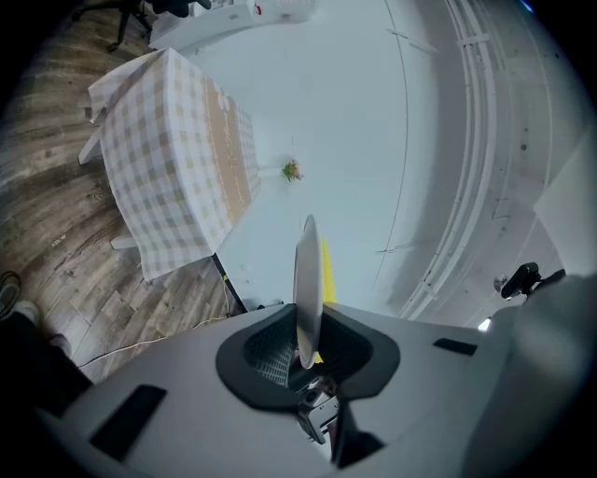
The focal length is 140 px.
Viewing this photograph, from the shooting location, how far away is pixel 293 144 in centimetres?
102.0

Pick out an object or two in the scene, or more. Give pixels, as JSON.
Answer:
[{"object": "plate", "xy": [305, 279]}, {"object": "corn", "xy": [325, 265]}]

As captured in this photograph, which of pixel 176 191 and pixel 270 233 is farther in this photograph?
pixel 270 233

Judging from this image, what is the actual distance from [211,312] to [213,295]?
0.633 ft

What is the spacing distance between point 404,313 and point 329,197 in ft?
7.752

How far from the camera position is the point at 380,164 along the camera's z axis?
1.136 meters

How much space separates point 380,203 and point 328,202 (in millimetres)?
555

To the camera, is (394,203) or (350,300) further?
(350,300)

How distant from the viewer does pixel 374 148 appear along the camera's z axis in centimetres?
106.3

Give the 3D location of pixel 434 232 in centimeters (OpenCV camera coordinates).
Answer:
(191.6, -2.8, 161.5)

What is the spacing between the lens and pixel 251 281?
1.725 meters

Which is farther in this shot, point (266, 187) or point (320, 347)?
point (266, 187)

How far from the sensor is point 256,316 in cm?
8.0

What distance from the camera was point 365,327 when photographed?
2.56 inches

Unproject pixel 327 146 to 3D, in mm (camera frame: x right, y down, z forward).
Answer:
(207, -733, 1042)

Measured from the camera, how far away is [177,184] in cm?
28.0

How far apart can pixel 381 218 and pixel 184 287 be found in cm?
204.7

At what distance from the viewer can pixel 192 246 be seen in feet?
1.226
